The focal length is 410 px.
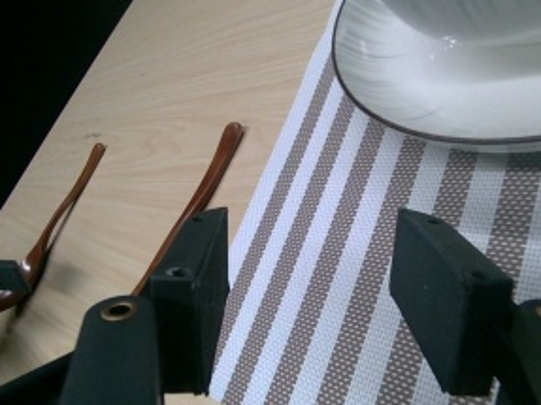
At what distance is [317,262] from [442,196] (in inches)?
2.33

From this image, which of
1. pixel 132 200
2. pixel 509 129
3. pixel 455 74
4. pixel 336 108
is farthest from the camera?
pixel 132 200

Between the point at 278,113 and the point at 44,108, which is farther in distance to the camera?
the point at 44,108

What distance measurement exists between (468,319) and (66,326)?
30.0 centimetres

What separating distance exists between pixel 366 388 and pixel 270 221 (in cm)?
9.8

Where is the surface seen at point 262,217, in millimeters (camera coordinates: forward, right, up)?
(221, -4, -8)

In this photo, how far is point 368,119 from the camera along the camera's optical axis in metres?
0.206

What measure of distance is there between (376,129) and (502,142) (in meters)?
0.082

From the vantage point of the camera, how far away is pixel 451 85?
17.8 cm

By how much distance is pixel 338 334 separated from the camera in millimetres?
160

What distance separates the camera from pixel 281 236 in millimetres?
205

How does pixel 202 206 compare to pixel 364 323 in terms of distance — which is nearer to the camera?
pixel 364 323

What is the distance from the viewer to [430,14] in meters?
0.135

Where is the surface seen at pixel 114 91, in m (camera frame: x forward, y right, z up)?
(0.502, -0.192, 0.136)

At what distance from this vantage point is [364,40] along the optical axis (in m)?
0.202

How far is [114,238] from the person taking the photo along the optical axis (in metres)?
0.318

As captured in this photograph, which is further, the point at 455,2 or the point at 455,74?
the point at 455,74

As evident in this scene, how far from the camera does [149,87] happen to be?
42.8 centimetres

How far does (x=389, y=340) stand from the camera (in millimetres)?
147

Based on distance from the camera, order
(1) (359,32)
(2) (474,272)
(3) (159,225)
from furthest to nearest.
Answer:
(3) (159,225) > (1) (359,32) > (2) (474,272)

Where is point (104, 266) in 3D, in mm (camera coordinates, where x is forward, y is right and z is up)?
(306, -124, -48)

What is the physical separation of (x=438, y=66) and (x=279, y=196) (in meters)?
0.098
